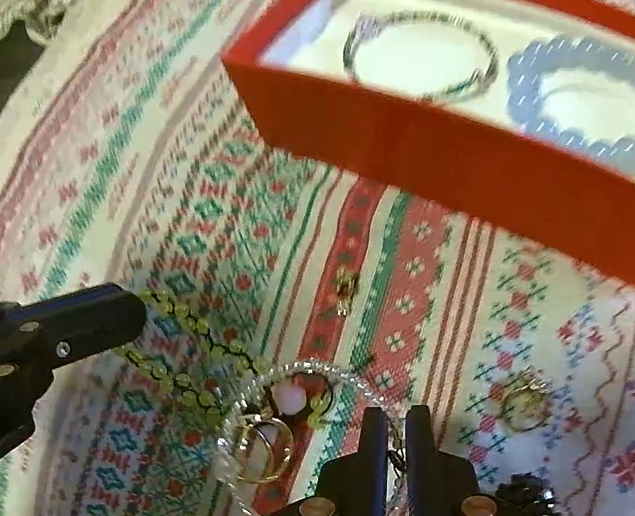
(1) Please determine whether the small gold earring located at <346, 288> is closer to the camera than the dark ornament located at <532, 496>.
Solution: No.
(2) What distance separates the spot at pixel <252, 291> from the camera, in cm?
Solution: Approximately 17.6 cm.
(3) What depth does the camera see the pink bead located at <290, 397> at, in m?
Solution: It's about 0.158 m away.
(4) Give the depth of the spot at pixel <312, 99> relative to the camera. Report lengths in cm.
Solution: Roughly 15.3 cm from the viewpoint.
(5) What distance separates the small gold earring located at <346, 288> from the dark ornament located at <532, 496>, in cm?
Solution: roughly 9.8 cm
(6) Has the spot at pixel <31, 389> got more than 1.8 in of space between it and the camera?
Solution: Yes.
